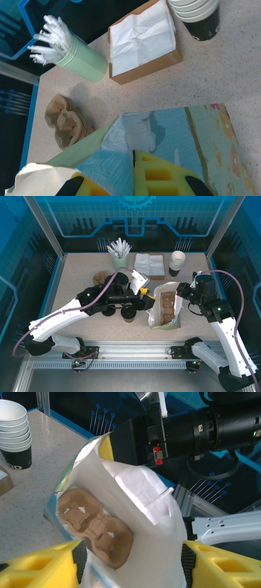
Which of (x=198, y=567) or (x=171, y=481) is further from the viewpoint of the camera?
(x=171, y=481)

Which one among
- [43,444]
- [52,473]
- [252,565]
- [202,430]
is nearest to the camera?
[252,565]

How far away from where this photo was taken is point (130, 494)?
237 mm

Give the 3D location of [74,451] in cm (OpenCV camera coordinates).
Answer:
(-22.3, -15.4, 63.5)

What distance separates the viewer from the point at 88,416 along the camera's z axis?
0.702 m

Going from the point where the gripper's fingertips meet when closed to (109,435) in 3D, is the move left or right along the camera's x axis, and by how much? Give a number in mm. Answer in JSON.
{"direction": "left", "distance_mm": 28}

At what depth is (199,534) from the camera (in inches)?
14.49

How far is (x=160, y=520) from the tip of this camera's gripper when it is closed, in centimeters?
15.1

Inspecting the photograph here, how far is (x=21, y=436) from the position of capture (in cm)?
41.0

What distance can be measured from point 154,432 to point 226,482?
568 mm

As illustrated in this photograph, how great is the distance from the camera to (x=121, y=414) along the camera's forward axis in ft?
2.070

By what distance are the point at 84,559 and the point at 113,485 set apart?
0.554 feet

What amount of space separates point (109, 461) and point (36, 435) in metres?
0.544

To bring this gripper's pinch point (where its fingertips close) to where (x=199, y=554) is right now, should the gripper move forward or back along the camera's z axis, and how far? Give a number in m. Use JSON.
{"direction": "back", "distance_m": 0.022}

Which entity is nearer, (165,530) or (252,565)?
(252,565)

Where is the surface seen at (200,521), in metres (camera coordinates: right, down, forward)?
(0.171, 0.077, 0.384)

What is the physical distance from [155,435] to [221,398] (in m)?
0.073

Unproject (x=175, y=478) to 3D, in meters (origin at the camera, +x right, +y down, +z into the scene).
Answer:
(0.201, -0.052, 0.702)

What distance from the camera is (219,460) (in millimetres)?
569

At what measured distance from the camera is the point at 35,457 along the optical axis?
557mm

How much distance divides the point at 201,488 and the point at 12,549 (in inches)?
26.68

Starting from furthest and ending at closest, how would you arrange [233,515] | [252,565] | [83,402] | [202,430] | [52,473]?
[83,402] → [52,473] → [233,515] → [202,430] → [252,565]

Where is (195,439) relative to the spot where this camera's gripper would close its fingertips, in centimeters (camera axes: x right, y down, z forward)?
(7.3, -9.2, 8.8)

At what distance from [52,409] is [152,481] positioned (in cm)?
78.1

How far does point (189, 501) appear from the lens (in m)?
0.671

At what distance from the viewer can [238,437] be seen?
17.4cm

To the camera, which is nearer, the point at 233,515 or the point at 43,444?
the point at 233,515
